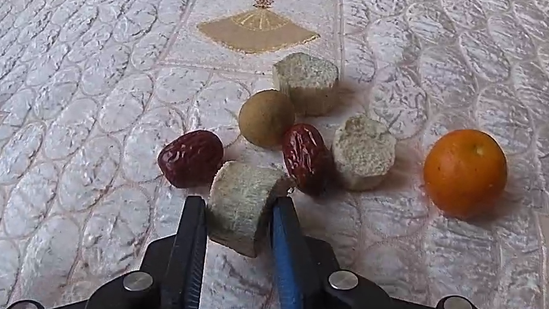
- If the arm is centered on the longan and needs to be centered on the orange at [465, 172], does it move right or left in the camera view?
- right
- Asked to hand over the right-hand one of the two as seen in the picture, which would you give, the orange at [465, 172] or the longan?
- the orange
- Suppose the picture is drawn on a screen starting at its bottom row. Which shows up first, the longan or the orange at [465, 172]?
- the orange
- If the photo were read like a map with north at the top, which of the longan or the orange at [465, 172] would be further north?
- the longan
